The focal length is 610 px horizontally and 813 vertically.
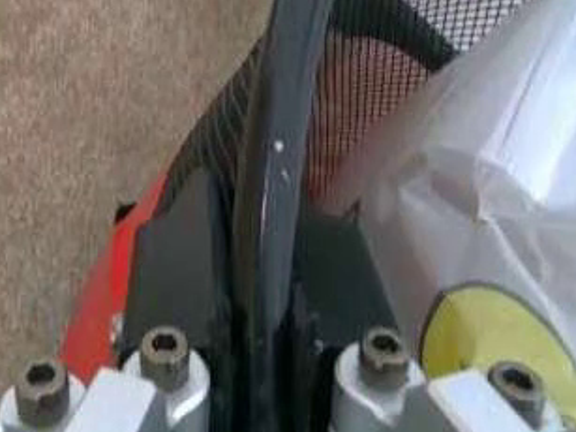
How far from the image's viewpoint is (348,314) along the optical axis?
0.342ft

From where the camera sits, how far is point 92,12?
1.275ft

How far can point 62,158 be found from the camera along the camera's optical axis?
36.3 centimetres

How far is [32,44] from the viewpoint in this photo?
0.363 m

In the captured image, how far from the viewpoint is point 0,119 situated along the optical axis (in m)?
0.345

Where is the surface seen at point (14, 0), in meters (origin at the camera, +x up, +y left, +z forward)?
(0.101, 0.171, 0.359)

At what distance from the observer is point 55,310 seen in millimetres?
348

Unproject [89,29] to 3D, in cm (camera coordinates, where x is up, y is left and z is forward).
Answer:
(9.2, 13.1, 38.5)

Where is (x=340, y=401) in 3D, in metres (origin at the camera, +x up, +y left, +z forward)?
(-0.020, -0.007, 0.093)

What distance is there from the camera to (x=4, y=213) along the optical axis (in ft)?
1.112

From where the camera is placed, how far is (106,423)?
0.242ft

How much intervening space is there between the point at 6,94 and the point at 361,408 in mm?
324

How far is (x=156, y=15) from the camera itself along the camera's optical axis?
415 millimetres

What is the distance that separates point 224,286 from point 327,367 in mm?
22

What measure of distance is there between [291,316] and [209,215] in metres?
0.025

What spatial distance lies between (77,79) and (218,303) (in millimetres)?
308

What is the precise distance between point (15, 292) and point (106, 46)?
0.135 metres
